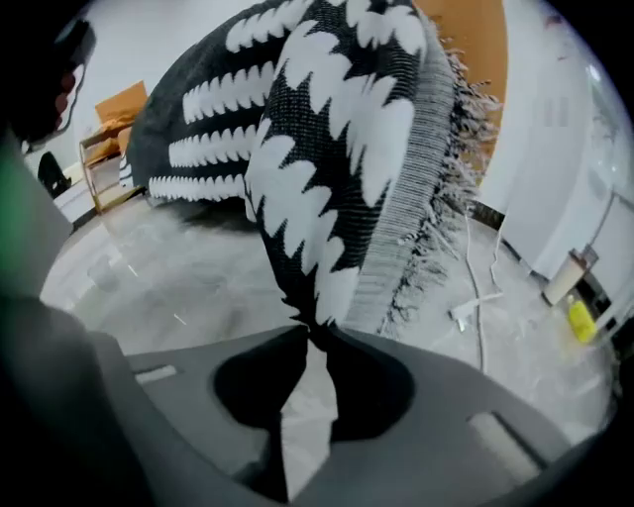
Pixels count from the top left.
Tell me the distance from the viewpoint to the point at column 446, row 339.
About 12.7 cm.
